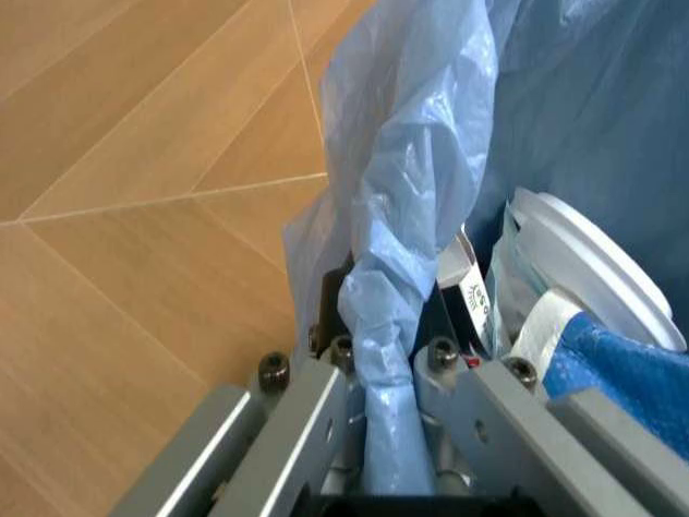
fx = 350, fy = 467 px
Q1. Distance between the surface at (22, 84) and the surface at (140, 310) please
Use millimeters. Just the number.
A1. 338

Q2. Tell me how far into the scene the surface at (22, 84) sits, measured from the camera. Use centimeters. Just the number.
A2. 51.8

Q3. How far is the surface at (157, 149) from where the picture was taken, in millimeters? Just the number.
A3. 517

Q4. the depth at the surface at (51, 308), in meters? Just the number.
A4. 0.415

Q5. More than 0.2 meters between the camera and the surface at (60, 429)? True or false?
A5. true

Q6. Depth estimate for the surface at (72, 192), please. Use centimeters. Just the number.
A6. 47.2

